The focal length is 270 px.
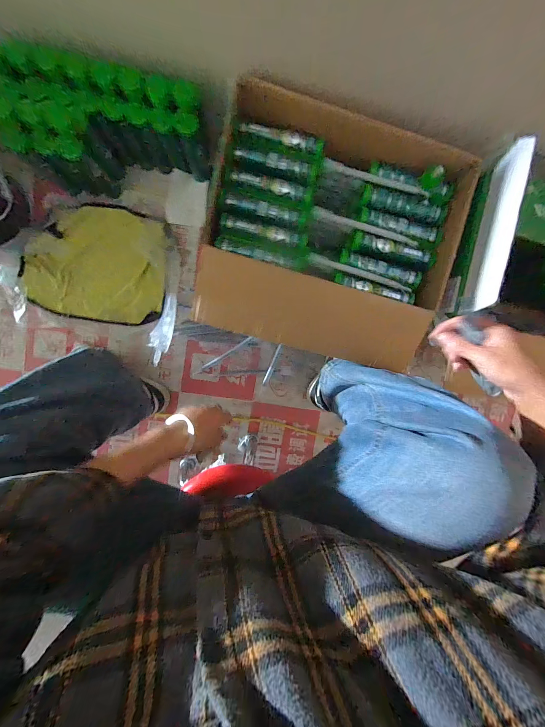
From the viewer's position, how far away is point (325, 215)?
54.6 centimetres

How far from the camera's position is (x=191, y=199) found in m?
0.679

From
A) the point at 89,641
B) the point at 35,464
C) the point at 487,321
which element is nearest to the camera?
the point at 89,641

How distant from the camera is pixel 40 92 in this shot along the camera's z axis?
46.7cm

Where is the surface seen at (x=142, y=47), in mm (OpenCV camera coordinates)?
(-382, -932, 800)

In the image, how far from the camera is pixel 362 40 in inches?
35.63

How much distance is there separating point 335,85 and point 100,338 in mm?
1203

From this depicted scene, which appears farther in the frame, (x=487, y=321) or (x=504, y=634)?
(x=487, y=321)

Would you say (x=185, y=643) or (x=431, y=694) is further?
(x=185, y=643)

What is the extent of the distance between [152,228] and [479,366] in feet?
2.367

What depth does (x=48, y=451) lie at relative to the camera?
404 millimetres

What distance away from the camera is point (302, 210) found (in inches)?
20.83

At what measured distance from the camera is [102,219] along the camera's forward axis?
663 millimetres

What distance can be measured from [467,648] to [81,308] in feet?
2.870

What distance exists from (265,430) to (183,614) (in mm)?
580

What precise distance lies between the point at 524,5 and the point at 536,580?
4.615 ft

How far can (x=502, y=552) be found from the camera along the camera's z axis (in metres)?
0.258

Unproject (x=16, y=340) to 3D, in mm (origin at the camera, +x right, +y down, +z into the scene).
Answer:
(-669, -60, 708)

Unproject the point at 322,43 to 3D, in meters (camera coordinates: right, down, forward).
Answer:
(0.170, -1.085, 0.920)

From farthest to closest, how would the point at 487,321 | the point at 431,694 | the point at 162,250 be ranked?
the point at 162,250
the point at 487,321
the point at 431,694

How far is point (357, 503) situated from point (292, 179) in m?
0.564

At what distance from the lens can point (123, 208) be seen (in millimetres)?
665

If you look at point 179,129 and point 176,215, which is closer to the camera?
point 179,129
